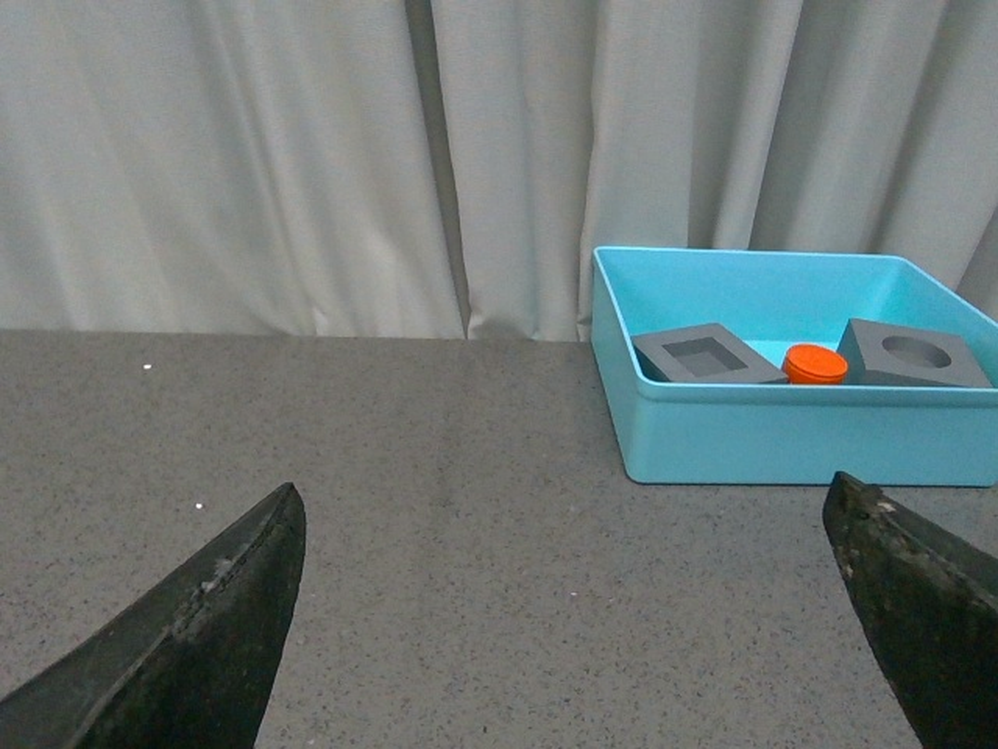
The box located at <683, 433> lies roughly 36.6 cm from the fingertips.
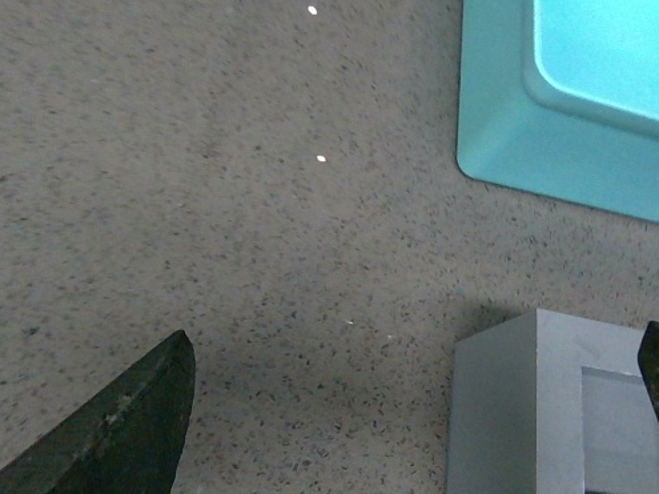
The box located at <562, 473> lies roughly 12.4 cm from the fingertips.
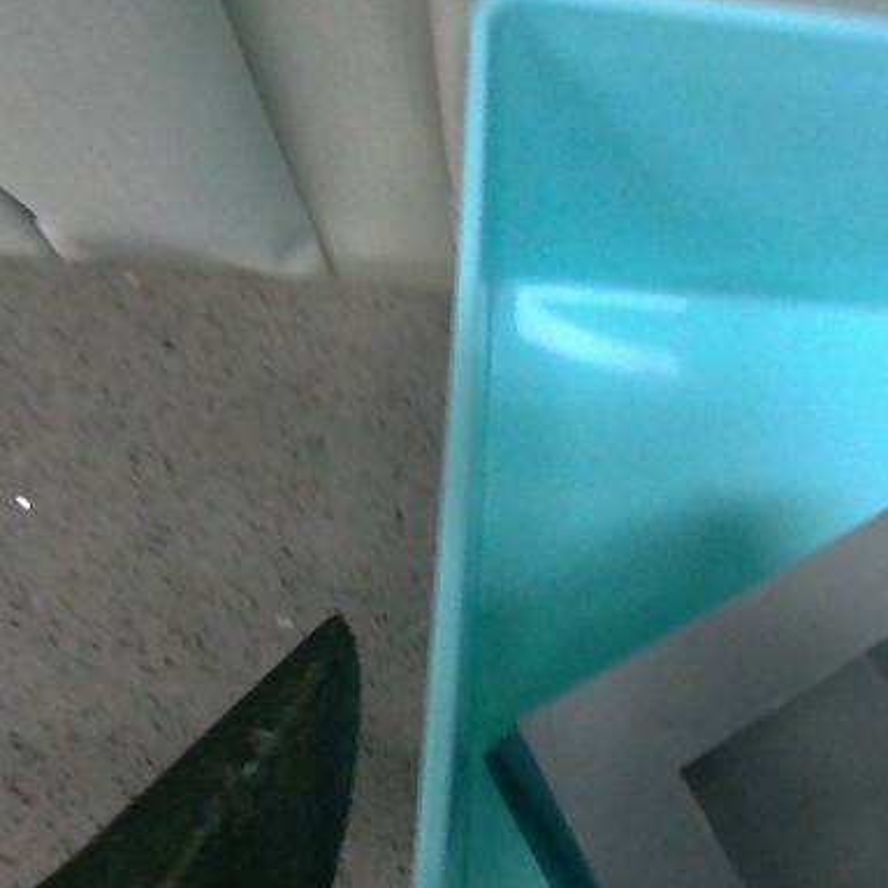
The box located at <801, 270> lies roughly 20.3 cm from the fingertips.
